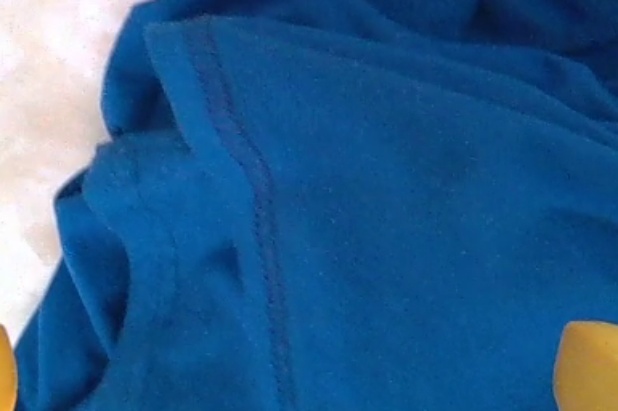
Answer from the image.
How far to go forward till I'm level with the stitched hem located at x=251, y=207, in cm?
6.2 centimeters
